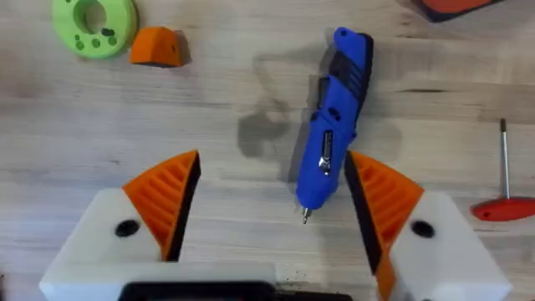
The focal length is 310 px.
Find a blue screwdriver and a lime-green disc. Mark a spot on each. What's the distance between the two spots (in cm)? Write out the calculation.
Blue screwdriver: pixel (338, 125), depth ≈ 33.0 cm
Lime-green disc: pixel (94, 24), depth ≈ 35.4 cm
Gap in the image plane ≈ 30.3 cm
Depth gap = 35.4 - 33.0 = 2.4 cm
Distance = √(gap in the image plane² + depth gap²) = √(30.3² + 2.4²) = 30.4 cm
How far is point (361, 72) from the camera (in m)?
0.322
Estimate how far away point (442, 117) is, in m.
0.365
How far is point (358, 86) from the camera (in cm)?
32.5
